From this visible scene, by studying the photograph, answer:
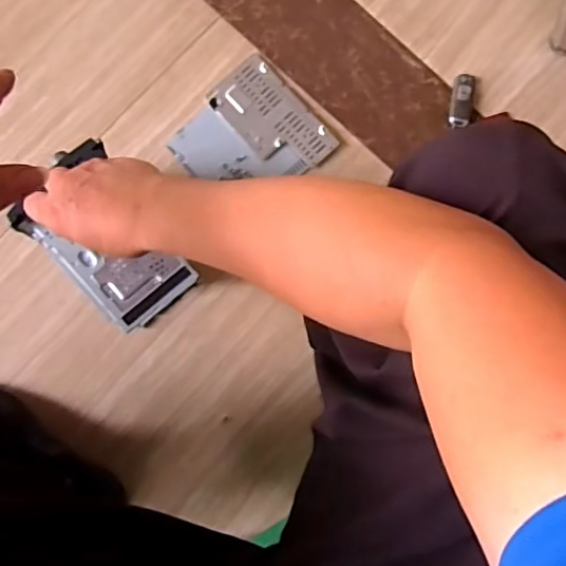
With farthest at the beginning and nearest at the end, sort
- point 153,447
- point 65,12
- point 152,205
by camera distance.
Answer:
1. point 65,12
2. point 153,447
3. point 152,205

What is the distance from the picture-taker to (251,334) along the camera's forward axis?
811 mm

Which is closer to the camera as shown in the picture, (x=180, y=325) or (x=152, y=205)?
(x=152, y=205)

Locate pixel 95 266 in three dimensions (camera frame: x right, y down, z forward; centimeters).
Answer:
(-19.2, -1.7, 61.0)

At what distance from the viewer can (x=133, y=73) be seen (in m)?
0.832

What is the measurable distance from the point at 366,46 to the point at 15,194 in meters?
0.658

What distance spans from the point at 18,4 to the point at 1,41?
0.063 meters

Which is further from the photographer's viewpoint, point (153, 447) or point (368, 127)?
point (368, 127)

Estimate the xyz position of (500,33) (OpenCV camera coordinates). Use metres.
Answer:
(0.318, -0.366, 0.874)

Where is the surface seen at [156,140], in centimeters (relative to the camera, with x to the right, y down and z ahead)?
(-17.3, -19.5, 81.8)

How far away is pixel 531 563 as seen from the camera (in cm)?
20.1

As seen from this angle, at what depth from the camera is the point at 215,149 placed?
0.821 metres

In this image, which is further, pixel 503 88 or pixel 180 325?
pixel 503 88

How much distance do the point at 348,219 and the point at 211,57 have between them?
59.4 centimetres

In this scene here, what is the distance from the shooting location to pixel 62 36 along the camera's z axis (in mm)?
835

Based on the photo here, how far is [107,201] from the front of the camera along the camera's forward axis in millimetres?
451

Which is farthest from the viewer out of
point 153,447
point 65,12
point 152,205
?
point 65,12

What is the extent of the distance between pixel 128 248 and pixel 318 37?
54.4cm

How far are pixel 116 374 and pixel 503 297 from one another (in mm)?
612

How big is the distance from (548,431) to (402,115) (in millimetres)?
703

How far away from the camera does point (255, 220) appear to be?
1.223ft

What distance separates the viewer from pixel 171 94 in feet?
2.738

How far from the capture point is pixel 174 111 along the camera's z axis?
32.78 inches
